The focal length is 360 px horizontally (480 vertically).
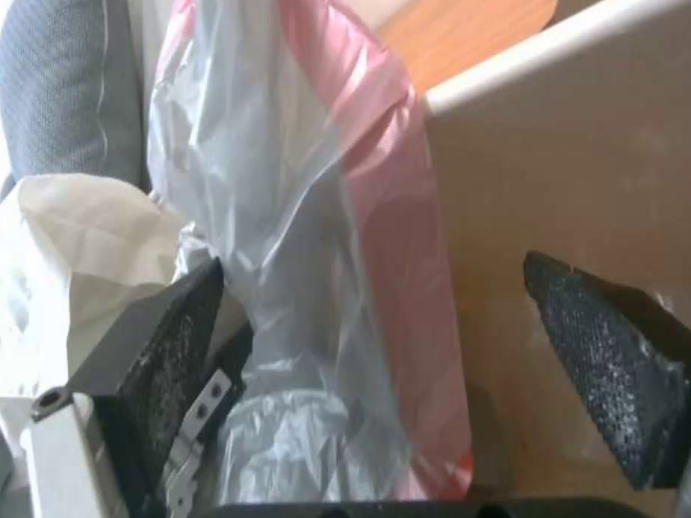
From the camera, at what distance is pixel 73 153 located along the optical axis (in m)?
0.52

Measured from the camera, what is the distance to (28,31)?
529 millimetres

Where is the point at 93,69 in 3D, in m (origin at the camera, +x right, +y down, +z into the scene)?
(-0.377, -0.213, 0.533)

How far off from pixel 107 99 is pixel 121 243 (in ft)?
0.89

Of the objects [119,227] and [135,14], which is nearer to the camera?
[119,227]

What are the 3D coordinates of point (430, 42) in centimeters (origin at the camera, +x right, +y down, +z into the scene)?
(9.2, -17.6, 39.0)

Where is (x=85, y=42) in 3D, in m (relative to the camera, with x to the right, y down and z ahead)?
(-0.386, -0.242, 0.528)

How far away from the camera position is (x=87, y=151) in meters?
0.53

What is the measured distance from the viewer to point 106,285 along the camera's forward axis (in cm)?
36.7

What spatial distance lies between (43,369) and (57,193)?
125 mm

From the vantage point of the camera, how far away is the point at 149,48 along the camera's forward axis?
0.60 metres

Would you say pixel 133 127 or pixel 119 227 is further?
pixel 133 127

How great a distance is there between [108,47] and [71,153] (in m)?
0.14

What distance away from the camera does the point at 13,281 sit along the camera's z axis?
12.40 inches

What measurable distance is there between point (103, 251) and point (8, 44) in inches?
15.94

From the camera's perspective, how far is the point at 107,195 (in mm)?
385

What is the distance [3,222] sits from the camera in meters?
0.31

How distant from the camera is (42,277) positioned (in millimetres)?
309

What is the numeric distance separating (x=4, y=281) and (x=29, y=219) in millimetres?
49

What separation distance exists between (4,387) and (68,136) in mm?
313
